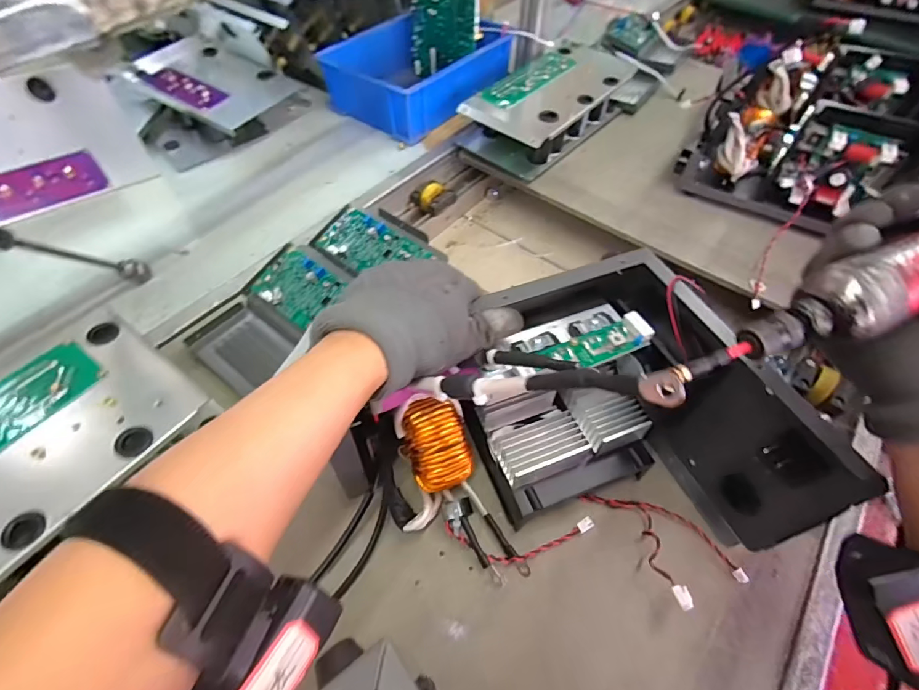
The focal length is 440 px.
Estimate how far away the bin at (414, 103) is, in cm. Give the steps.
Endpoints: (336, 111), (508, 36)
Physical size ~ 32.5 cm
Apparent size = sqrt((508 - 336)**2 + (111 - 36)**2) = 188 px
Depth = focal length * physical size / apparent size = 440 * 32.5 / 188 = 76.1 cm
